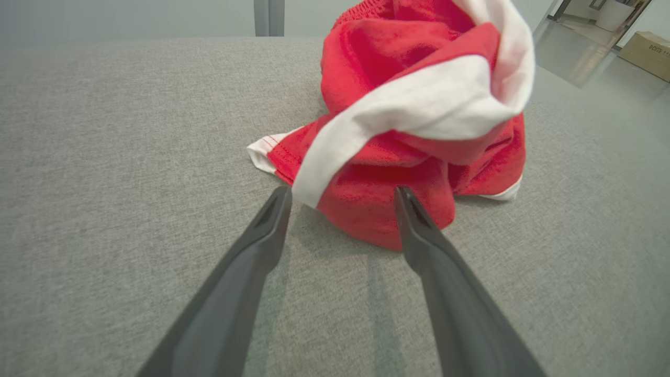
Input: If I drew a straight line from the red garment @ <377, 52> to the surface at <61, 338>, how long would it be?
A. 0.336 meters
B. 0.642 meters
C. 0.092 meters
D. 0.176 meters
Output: D.
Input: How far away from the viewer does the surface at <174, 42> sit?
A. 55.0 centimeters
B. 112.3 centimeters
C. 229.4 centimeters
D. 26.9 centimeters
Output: D.
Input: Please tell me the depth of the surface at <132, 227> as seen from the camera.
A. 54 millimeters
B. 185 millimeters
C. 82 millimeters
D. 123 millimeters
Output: D.
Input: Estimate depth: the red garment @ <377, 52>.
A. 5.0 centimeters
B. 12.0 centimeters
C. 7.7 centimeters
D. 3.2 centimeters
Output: B.
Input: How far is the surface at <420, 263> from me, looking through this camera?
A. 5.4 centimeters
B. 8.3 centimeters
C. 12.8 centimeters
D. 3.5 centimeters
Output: B.
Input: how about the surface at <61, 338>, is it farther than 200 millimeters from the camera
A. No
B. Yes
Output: A.
